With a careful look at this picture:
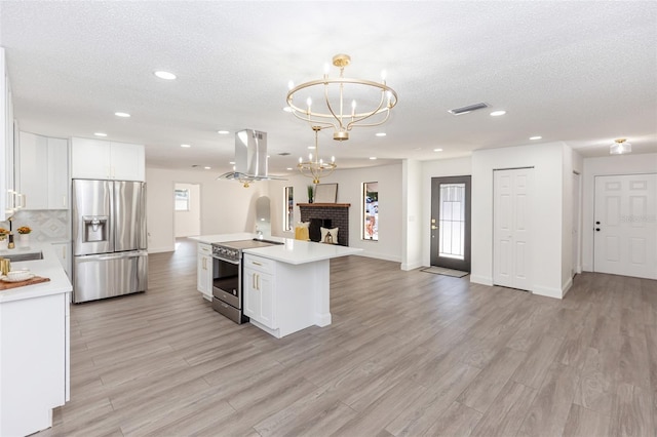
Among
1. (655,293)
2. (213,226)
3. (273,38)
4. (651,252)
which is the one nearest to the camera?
(273,38)

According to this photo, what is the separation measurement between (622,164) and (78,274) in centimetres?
974

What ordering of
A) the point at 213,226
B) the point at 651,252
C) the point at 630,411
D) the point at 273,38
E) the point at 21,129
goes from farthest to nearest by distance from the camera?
the point at 213,226
the point at 651,252
the point at 21,129
the point at 630,411
the point at 273,38

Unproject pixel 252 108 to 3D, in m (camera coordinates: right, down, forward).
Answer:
(-0.78, -1.12, 3.28)

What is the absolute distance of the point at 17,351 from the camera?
1.99 metres

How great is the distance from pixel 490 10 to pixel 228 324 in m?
3.82

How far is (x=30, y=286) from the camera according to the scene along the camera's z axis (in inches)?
84.7

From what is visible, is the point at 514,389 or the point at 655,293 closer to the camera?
the point at 514,389

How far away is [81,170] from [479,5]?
5368 mm

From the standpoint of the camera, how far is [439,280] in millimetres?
6090

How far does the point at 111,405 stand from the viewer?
2.33m

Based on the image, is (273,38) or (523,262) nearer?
(273,38)

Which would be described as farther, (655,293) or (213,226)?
(213,226)

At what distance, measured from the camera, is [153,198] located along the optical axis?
9.12 m

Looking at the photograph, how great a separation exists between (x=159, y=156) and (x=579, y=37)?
692 cm

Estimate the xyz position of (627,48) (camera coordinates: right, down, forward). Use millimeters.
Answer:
(1834, -1041, 1979)

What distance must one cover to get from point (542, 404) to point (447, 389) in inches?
26.0

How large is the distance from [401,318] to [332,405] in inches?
77.8

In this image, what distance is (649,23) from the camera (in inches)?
67.2

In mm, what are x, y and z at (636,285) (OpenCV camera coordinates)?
(5431, 1184, 5684)

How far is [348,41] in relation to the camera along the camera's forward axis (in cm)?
192

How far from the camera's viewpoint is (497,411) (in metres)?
2.29

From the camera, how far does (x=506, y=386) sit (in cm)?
262
